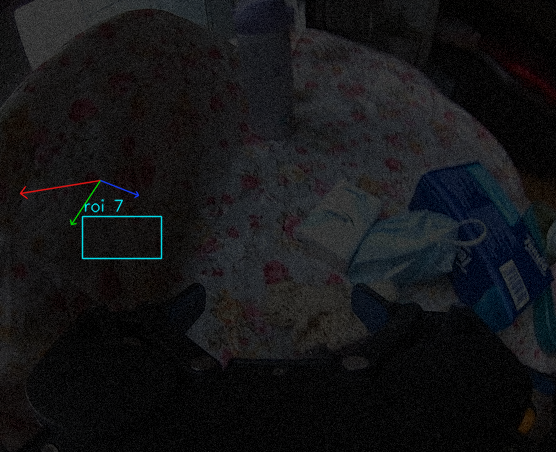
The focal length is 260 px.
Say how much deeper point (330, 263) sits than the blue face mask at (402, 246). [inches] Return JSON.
{"result_in": 1.7}
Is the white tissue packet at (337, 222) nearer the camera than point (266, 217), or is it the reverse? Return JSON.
{"result": "white tissue packet at (337, 222)"}
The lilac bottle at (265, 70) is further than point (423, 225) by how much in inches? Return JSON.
{"result_in": 3.0}
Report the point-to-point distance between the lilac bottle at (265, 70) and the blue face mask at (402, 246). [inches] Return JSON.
{"result_in": 9.1}
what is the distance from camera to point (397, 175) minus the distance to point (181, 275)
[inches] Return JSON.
{"result_in": 2.3}
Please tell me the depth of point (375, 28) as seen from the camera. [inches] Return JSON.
{"result_in": 25.8}
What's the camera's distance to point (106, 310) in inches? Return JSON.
{"result_in": 3.2}
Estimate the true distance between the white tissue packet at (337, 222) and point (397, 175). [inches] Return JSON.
{"result_in": 5.0}
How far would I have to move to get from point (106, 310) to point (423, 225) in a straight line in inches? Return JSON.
{"result_in": 8.0}
